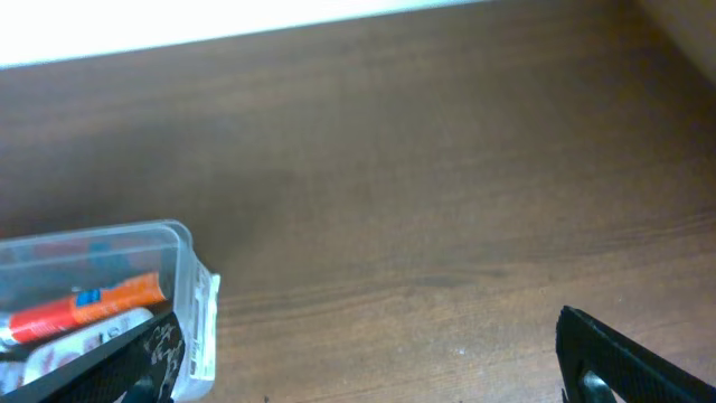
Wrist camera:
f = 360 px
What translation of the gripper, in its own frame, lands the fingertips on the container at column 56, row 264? 25.0 cm to the left; 10.2 cm down; 17.7 cm forward.
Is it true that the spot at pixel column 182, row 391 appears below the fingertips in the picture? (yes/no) Yes.
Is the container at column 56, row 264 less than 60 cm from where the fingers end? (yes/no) Yes.
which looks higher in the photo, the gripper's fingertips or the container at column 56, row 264 The container at column 56, row 264.
